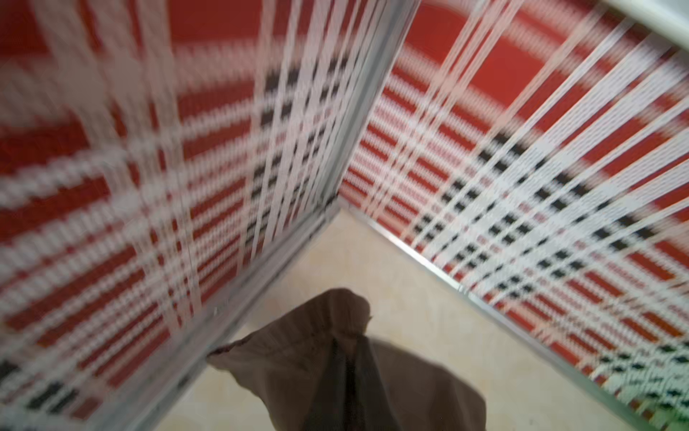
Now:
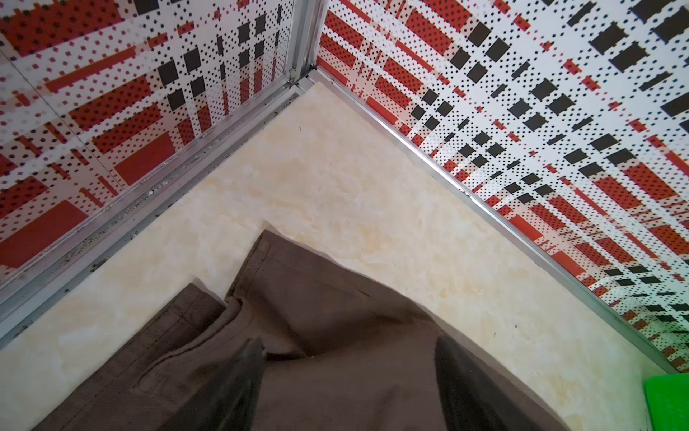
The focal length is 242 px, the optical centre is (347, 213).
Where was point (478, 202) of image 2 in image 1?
[475, 299]
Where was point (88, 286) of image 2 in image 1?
[182, 404]
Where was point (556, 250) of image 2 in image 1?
[551, 341]
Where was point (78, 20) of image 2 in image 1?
[224, 215]
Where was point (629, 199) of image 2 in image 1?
[594, 296]
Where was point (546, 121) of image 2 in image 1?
[516, 239]
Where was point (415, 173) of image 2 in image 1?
[421, 277]
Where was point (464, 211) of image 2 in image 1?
[466, 309]
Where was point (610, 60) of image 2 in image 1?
[549, 206]
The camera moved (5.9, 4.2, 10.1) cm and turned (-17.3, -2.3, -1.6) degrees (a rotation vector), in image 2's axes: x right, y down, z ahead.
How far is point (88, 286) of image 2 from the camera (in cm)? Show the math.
In image 1: (182, 404)
Lens distortion: small, but non-square pixels can throw off triangulation
Depth by eye ≈ 21.7 cm
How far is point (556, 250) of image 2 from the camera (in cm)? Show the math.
In image 1: (551, 341)
Lens distortion: small, but non-square pixels can throw off triangulation
Depth by eye ≈ 49.8 cm
